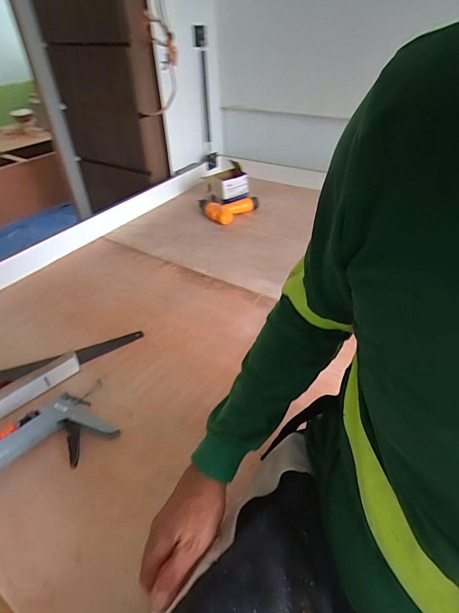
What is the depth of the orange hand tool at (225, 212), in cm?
133.8
